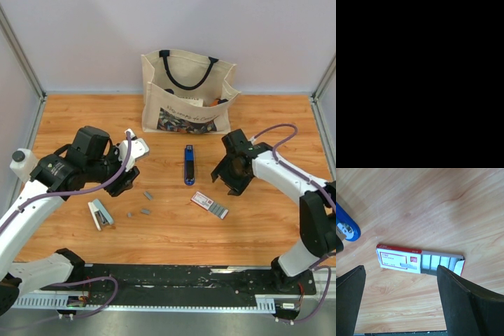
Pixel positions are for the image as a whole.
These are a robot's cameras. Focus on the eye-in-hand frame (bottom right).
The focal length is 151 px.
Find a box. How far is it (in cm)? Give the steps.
Position in the image: (399, 259)
Opposite edges: (377, 255), (462, 267)
Size in the image = √((462 - 377)² + (267 - 255)²) = 86 px
Physical size ≈ 12.4 cm
Depth = focal length · physical size / size in the image = 151 · 12.4 / 86 = 21.8 cm
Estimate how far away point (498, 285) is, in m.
0.210
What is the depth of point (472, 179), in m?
0.143
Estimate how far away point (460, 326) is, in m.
0.089
